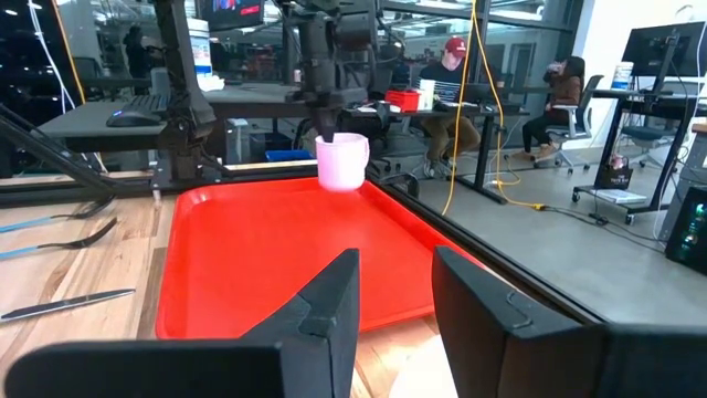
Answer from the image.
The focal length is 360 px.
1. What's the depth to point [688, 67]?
312.8 centimeters
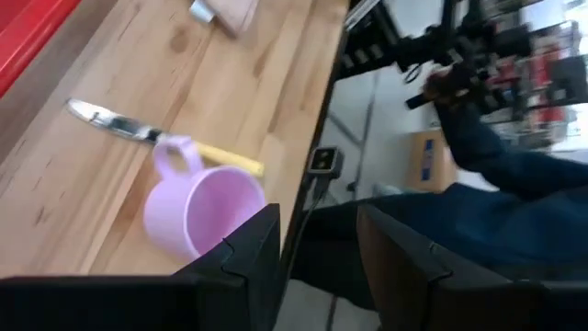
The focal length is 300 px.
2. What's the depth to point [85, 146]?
25.7 centimeters
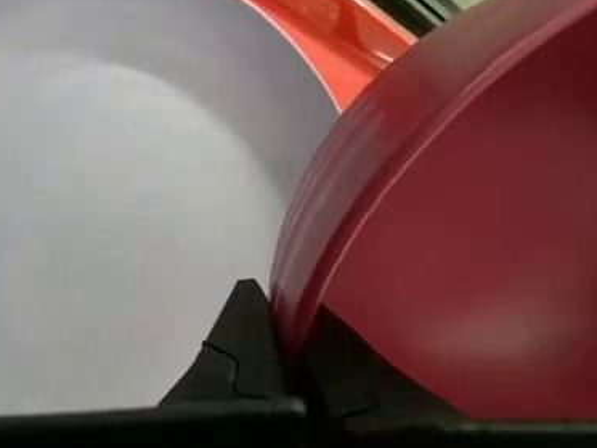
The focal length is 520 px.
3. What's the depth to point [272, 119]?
29.0 centimeters
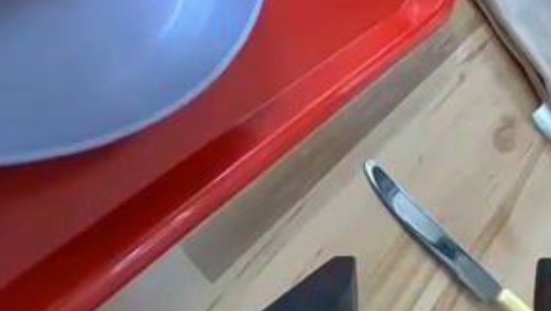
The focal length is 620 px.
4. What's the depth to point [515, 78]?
41.9 centimeters
